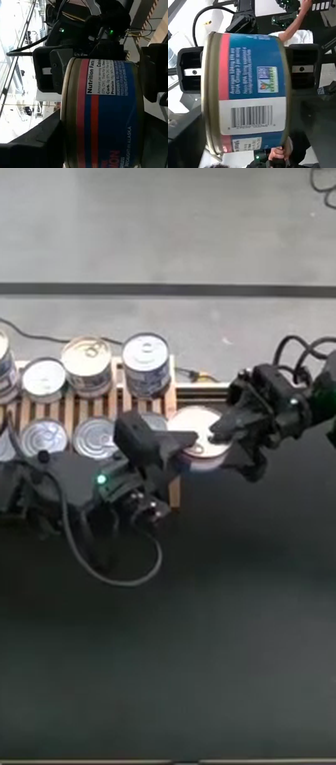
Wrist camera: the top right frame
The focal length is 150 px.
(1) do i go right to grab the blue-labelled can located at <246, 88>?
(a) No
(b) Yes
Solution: a
